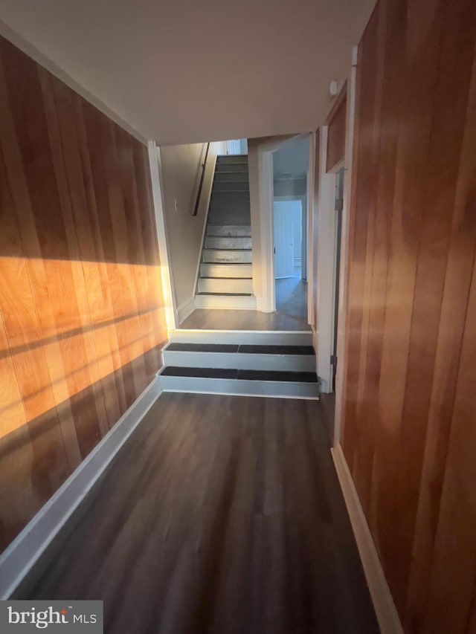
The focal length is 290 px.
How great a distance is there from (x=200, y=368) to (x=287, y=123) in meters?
2.30

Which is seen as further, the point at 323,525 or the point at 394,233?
the point at 323,525

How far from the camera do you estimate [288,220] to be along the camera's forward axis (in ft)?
24.3

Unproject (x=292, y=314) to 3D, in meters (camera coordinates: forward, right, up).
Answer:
(3.72, 0.70, 0.04)

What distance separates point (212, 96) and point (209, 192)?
3.26 m

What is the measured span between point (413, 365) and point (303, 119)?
2.26 meters

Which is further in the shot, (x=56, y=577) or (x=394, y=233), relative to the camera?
(x=56, y=577)

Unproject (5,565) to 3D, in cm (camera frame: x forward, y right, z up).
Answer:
(123, -98, -104)

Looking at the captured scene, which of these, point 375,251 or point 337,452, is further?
point 337,452

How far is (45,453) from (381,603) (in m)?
1.59

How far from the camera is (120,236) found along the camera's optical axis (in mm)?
2184

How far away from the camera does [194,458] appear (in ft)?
6.50

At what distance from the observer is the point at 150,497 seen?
1691 mm

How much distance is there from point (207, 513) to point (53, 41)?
95.7 inches

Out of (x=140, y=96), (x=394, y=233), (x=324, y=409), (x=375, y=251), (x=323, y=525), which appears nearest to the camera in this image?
(x=394, y=233)

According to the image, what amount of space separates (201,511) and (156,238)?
2301 millimetres

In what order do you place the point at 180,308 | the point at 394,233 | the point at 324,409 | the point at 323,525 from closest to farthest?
the point at 394,233
the point at 323,525
the point at 324,409
the point at 180,308

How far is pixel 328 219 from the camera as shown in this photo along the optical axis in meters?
2.38

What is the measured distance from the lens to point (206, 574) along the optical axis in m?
1.28

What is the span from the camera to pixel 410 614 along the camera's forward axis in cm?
89

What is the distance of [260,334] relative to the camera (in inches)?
119

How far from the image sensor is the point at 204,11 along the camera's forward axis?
1188 millimetres

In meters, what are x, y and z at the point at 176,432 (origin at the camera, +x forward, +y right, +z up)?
(2.26, -0.47, -0.89)
